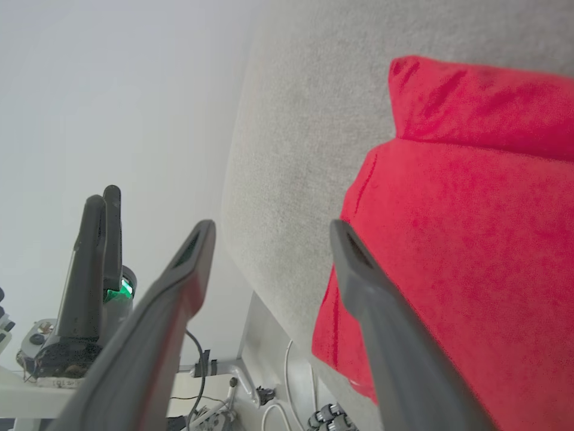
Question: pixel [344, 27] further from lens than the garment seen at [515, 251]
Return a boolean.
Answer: True

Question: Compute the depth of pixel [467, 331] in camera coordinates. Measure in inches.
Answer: 5 in.

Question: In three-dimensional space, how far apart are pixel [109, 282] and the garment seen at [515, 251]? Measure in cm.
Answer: 26 cm.

